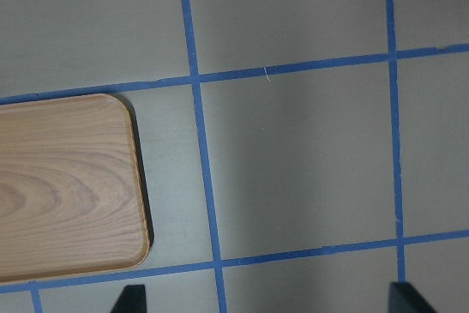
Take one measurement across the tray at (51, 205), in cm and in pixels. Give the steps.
Real size ≈ 22.2 cm
Edges: (35, 102), (54, 275)
Size in the image = √((54 - 35)² + (275 - 102)²) = 174 px
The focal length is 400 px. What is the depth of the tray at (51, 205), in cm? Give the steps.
Distance = focal length · real size / size in the image = 400 · 22.2 / 174 = 51.0 cm
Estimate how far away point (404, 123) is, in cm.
49.5
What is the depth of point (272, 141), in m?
0.49
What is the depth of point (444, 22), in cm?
47.7
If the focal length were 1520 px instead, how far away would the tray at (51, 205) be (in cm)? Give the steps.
Distance = focal length · real size / size in the image = 1520 · 22.2 / 174 = 193.9 cm
